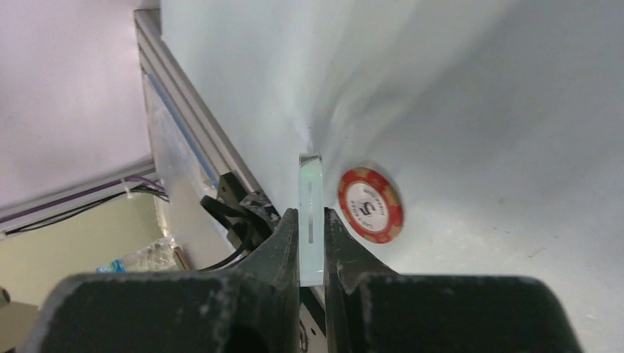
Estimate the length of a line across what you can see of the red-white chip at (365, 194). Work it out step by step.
Real size ≈ 3.9 cm
Endpoints: (353, 169), (389, 241)
Size in the image = √((389 − 353)² + (241 − 169)²) = 80 px
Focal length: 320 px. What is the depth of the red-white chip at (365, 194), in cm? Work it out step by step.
Depth = focal length × real size / size in the image = 320 × 3.9 / 80 = 15.6 cm
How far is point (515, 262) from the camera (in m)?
0.11
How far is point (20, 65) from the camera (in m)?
0.32
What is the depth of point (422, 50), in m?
0.11
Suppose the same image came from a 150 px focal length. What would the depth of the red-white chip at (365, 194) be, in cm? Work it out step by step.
Depth = focal length × real size / size in the image = 150 × 3.9 / 80 = 7.3 cm
